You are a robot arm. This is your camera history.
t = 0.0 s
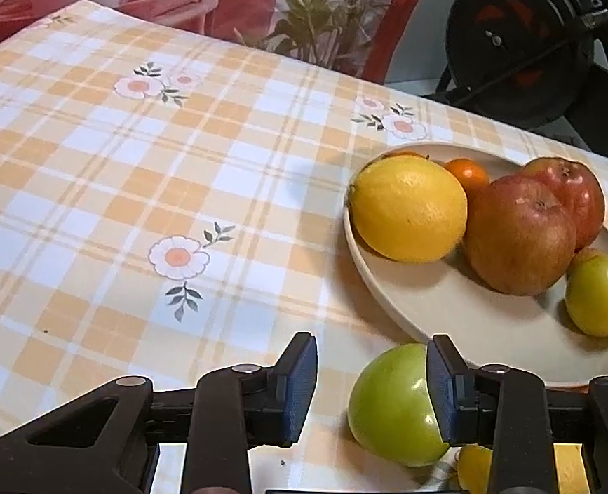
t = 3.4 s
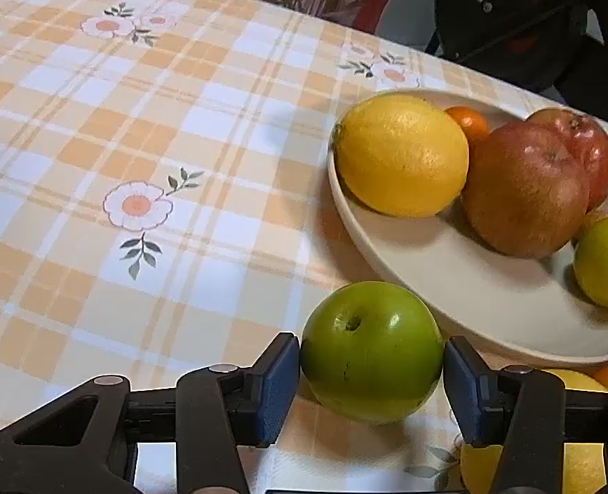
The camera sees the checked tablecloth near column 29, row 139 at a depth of 234 mm.
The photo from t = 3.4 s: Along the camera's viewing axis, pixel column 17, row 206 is 207 mm out.
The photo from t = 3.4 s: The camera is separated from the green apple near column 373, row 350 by 140 mm.
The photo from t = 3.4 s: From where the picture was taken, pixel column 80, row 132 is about 247 mm away.
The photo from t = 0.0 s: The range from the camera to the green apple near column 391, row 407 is 182 mm.
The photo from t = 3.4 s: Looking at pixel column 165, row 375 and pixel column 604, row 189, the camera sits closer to pixel column 165, row 375.
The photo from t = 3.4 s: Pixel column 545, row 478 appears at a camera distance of 63 mm.
